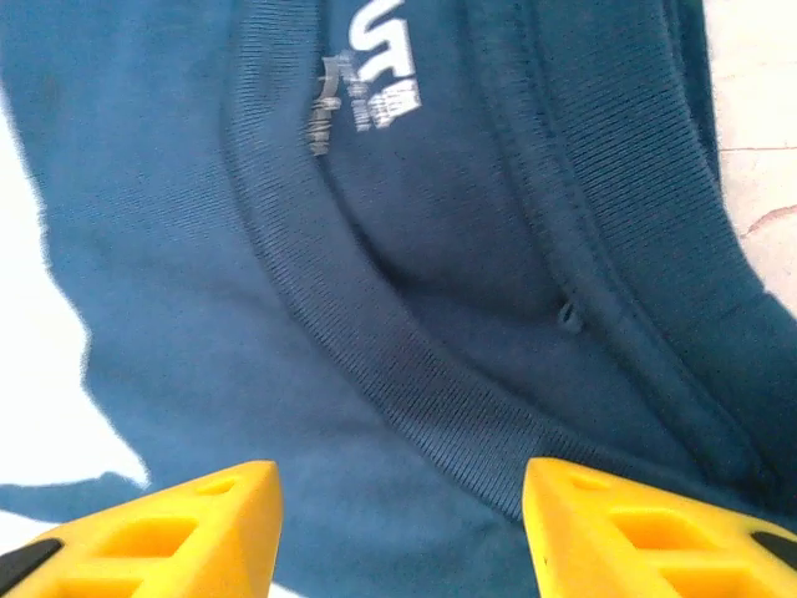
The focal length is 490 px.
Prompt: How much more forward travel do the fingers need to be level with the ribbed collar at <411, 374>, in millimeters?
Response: 18 mm.

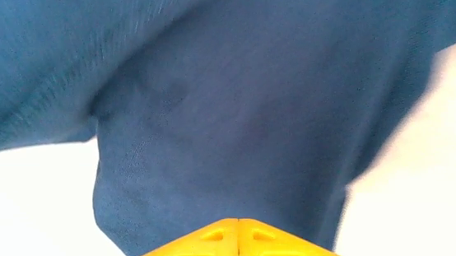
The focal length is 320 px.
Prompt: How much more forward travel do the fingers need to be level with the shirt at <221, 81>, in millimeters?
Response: 68 mm.

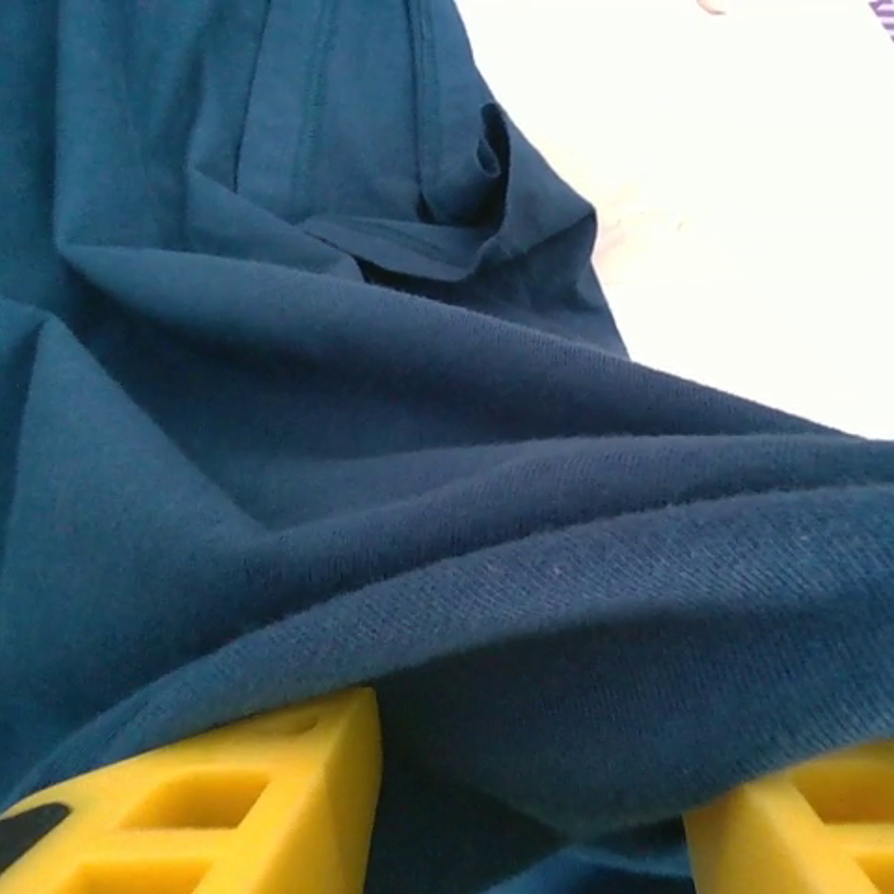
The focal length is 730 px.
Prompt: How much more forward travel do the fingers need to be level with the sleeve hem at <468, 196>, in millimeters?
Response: 210 mm.

